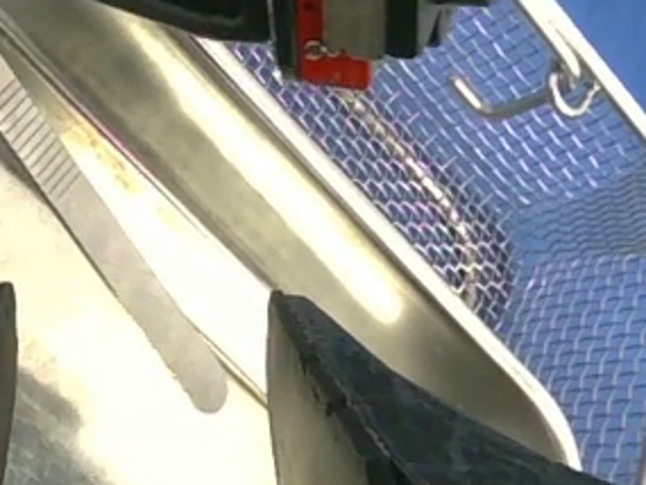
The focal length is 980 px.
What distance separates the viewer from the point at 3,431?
133 millimetres

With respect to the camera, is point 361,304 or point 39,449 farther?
point 361,304

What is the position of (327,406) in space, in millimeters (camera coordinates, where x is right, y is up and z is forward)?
(0, -16, 100)

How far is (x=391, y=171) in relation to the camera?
0.323m

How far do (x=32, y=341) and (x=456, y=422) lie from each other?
0.140m

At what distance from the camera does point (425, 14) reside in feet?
0.315

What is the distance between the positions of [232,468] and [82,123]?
93mm

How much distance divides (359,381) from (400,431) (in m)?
0.015

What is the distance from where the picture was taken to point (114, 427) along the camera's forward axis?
0.225 m

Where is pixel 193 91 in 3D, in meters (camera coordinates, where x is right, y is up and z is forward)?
(-0.029, 0.034, 0.219)

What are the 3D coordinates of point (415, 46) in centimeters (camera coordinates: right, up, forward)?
(0.9, 1.9, 9.7)

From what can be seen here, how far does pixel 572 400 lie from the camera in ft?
0.987

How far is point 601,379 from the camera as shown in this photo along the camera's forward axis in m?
0.301

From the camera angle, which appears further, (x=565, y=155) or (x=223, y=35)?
(x=565, y=155)

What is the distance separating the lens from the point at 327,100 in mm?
310

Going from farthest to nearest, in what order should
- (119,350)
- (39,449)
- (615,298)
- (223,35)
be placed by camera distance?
(615,298) → (119,350) → (39,449) → (223,35)

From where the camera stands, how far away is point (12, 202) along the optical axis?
0.221m

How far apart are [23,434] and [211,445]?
51mm

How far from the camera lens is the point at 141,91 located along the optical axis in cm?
22.2

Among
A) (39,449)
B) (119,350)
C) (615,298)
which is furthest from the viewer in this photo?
(615,298)

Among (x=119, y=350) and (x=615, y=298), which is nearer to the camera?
(x=119, y=350)

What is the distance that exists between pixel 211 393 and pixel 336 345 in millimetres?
131

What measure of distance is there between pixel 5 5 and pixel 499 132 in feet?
0.558
